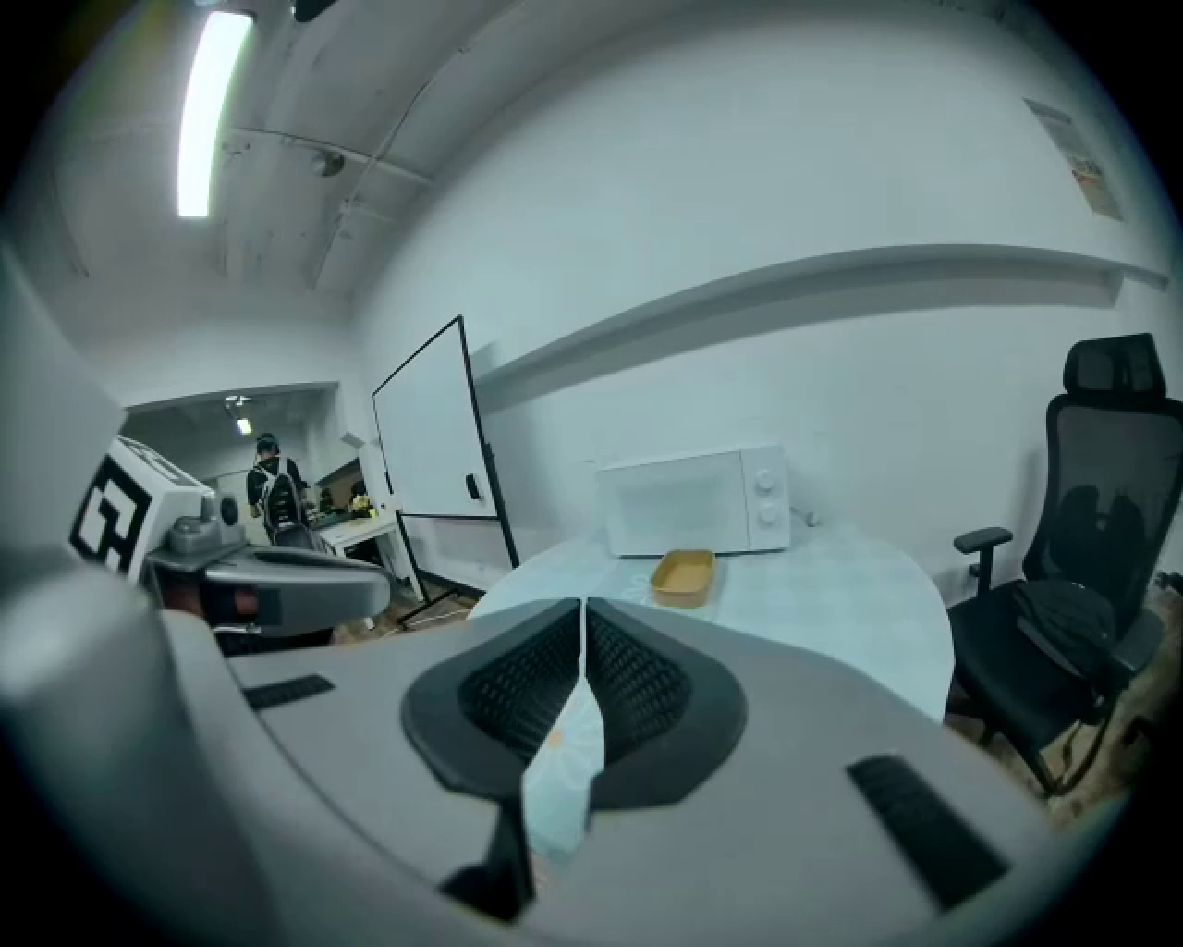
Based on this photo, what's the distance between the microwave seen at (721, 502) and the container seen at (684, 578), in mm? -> Roughly 192 mm.
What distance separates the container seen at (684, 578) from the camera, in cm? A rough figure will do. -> 59 cm from the camera.
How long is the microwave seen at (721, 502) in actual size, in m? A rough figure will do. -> around 0.45 m
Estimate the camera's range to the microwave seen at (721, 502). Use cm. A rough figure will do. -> Maybe 60 cm.
